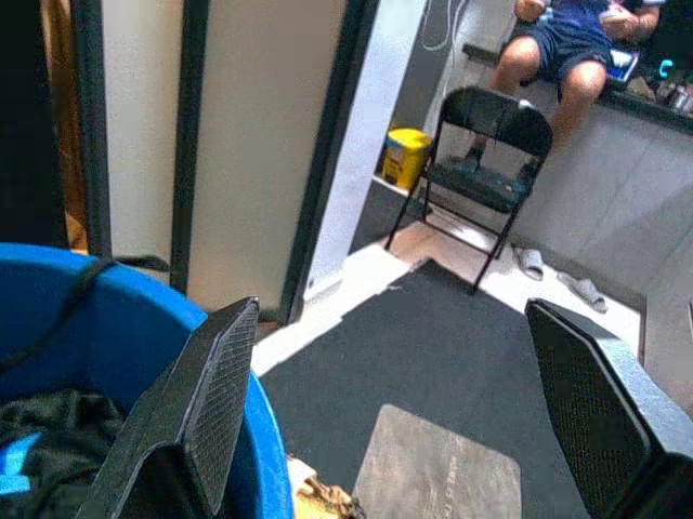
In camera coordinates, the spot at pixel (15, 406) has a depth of 11.1 in.
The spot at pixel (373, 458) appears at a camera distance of 37.6 in.
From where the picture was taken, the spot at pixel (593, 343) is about 3.2 in away.
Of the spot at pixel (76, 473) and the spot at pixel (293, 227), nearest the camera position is the spot at pixel (76, 473).
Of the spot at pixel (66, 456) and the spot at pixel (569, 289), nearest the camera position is the spot at pixel (66, 456).
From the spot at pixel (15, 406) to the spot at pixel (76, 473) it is 2.7 in.
